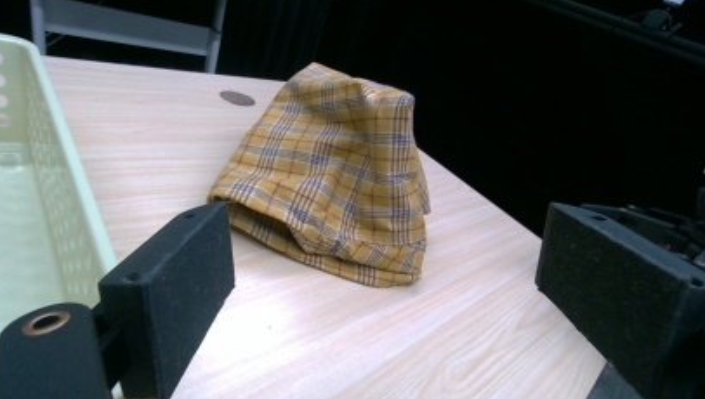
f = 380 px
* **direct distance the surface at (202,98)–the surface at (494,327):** 44.2 cm
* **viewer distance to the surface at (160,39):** 192.6 cm
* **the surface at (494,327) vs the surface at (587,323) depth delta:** 24.3 cm
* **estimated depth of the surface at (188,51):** 203.5 cm
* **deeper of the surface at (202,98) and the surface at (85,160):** The surface at (202,98)
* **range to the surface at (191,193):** 33.4 cm
